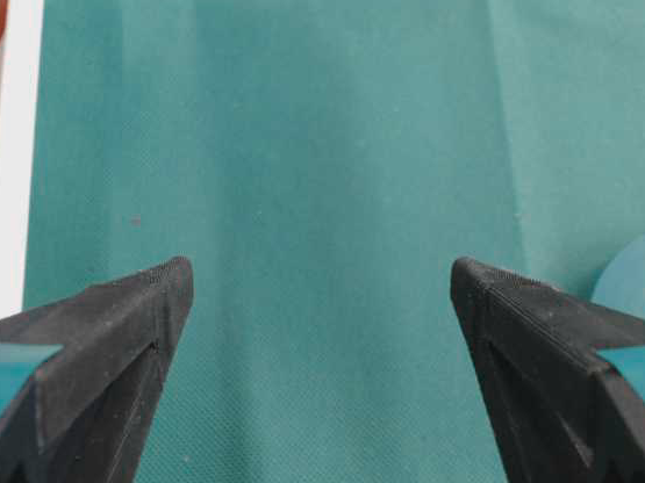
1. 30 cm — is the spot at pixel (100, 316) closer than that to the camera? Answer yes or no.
Yes
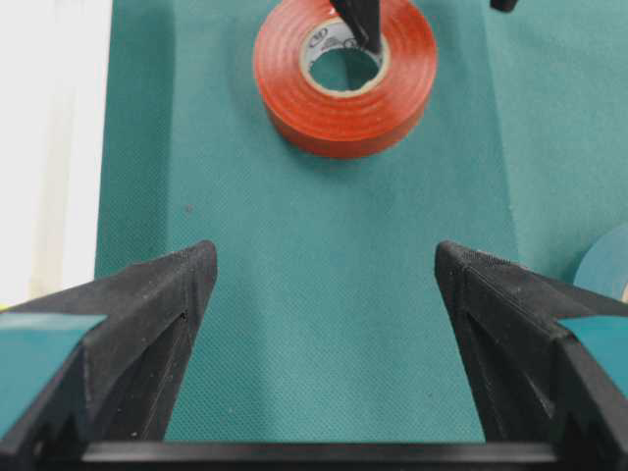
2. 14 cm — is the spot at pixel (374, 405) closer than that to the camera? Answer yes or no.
No
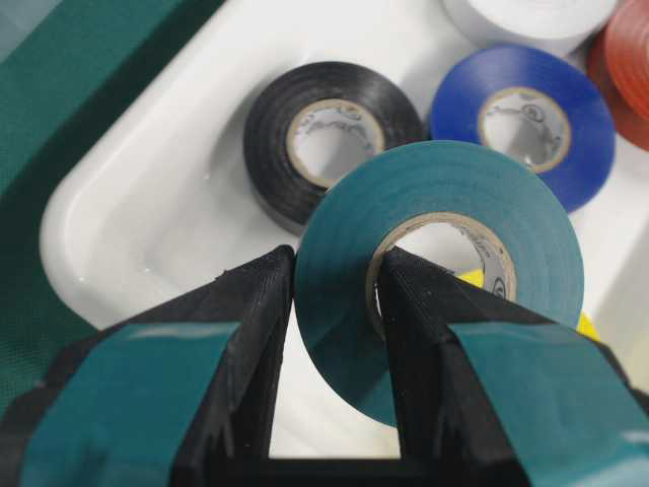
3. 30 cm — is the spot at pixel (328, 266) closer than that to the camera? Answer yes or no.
Yes
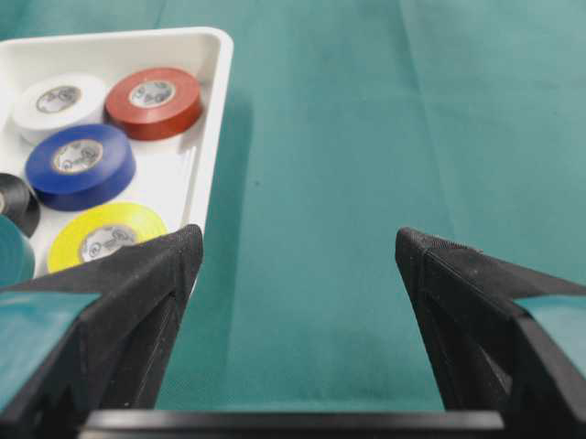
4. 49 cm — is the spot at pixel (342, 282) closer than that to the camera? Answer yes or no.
Yes
